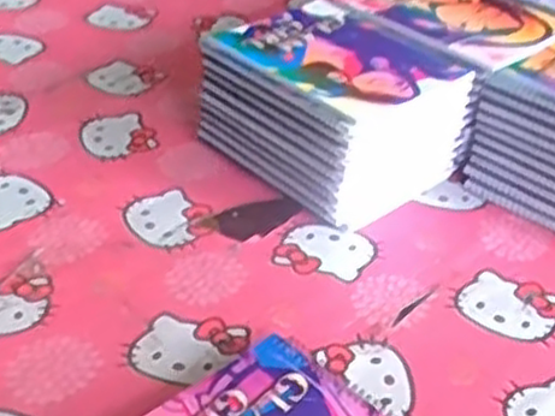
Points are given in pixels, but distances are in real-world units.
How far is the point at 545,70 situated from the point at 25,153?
506mm

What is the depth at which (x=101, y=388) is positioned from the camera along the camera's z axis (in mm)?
635

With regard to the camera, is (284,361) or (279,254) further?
(279,254)

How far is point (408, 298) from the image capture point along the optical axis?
0.728 meters

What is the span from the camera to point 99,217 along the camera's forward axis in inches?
31.83

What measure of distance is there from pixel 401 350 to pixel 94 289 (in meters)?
0.249

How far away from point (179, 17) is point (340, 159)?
0.506 meters

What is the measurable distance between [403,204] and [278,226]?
12.5 cm

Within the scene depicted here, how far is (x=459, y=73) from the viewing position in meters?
0.814

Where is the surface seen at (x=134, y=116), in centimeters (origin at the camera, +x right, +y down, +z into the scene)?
(-15.2, -9.8, 95.6)

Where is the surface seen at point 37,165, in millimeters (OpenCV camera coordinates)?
(-232, -41, 872)

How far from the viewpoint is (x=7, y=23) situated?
3.765ft

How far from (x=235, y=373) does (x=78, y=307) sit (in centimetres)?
15.2

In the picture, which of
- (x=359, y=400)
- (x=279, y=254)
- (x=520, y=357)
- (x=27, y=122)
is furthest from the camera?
(x=27, y=122)

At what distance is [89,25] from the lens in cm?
115.6

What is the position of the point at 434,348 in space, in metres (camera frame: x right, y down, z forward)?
(0.119, 0.107, 0.682)

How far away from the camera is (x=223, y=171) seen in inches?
34.16

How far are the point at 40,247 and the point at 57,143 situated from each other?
0.173 metres

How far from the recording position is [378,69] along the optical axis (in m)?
0.823

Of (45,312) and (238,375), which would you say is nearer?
(238,375)

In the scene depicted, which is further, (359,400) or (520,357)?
(520,357)

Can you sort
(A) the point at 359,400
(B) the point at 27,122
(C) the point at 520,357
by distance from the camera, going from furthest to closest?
1. (B) the point at 27,122
2. (C) the point at 520,357
3. (A) the point at 359,400

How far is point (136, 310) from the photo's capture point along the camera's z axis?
0.704 meters
